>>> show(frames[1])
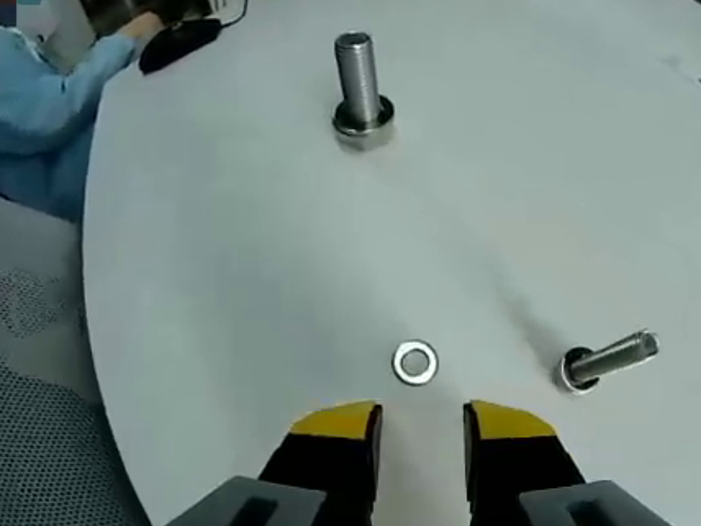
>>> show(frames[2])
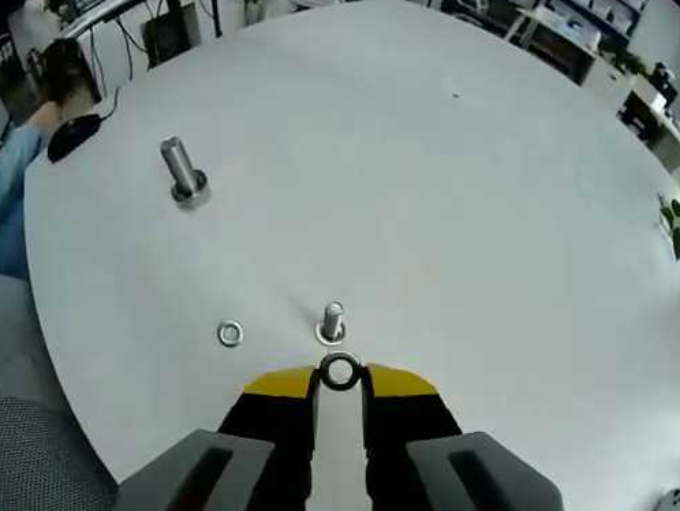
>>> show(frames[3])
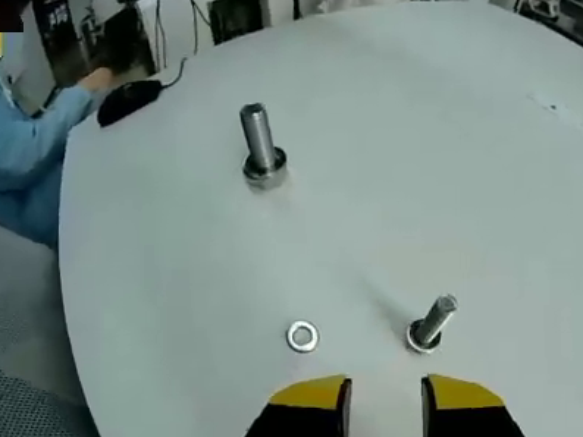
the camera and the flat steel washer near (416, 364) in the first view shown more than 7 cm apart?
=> yes
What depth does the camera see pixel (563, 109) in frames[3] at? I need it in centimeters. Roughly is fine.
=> 29 cm or so.
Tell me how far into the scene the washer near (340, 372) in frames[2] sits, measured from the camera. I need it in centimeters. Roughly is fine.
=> It's 18 cm away.
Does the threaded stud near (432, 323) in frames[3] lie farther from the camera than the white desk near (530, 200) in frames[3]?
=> no
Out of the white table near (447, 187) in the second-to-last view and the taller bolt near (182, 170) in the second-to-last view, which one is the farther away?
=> The white table sits farther back.
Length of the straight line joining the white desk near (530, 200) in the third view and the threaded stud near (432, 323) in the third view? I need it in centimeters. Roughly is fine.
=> That's roughly 17 cm.
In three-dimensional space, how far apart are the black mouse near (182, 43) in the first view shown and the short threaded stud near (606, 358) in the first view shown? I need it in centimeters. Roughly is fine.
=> About 46 cm.
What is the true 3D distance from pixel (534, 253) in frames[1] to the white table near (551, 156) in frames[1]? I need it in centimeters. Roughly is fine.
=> Around 7 cm, point to point.
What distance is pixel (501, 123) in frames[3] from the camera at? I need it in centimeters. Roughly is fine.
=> Approximately 27 cm.
